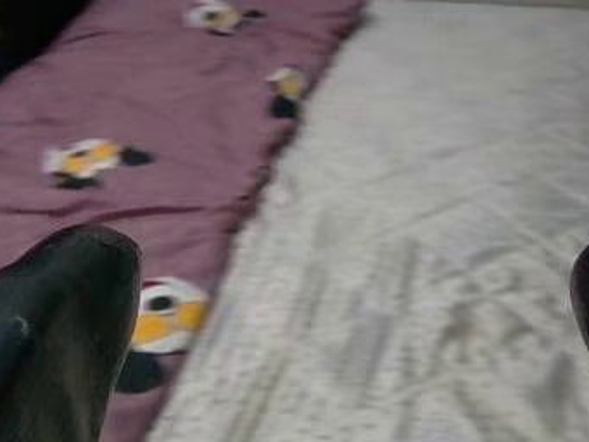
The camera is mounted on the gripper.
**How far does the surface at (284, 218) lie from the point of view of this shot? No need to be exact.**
30 inches

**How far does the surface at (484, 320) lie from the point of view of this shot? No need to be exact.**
24 inches

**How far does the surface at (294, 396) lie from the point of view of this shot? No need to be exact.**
22 inches

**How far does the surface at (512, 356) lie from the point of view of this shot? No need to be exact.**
22 inches

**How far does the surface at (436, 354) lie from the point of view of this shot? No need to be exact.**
23 inches

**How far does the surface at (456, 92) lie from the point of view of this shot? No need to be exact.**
39 inches

